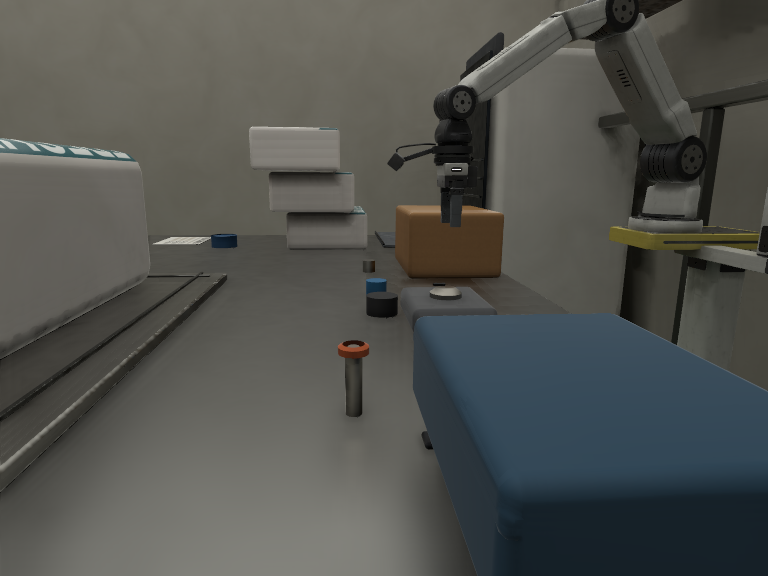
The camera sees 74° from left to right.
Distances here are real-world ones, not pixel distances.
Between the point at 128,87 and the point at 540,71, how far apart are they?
2786 mm

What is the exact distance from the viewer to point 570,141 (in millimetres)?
2354

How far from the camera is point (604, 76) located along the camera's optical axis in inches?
90.71

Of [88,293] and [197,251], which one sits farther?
[197,251]

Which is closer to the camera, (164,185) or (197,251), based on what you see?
(197,251)

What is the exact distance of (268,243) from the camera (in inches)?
81.36

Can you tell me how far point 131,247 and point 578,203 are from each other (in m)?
2.023

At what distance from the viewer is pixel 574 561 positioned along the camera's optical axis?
24.5cm

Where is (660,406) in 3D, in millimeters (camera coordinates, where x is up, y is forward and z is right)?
(-74, 315, 172)

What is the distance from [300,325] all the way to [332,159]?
918mm

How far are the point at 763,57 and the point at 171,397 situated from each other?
2.323m

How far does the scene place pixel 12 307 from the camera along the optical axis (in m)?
0.674

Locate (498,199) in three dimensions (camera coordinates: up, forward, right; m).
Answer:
(0.419, 2.394, 0.543)

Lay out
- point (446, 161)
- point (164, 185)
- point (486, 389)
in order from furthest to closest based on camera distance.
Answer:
1. point (164, 185)
2. point (446, 161)
3. point (486, 389)

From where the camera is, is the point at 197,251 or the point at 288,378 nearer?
the point at 288,378

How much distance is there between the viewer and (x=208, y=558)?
369 mm

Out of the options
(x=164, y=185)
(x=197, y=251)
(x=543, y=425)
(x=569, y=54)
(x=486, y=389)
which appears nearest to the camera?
(x=543, y=425)

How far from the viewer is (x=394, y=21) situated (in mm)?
3550

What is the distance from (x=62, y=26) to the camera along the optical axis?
11.084 feet

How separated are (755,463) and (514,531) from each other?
0.422 ft

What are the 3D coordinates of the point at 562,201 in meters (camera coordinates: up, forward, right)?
(0.413, 2.413, 0.853)

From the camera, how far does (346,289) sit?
1244 mm

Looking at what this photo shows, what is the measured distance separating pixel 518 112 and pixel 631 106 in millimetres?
1401
